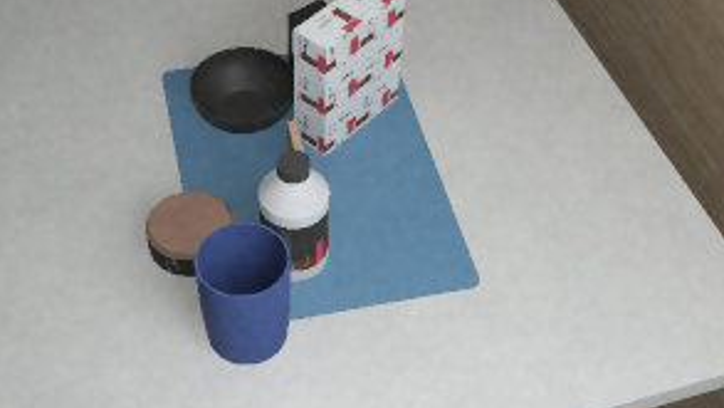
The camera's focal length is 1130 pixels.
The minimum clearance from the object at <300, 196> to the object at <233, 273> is 3 centimetres.
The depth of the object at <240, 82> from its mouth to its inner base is 4 centimetres.
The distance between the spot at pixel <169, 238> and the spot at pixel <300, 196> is 14 centimetres.
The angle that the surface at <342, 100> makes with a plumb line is 0°.
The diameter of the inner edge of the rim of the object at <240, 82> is 11 centimetres.
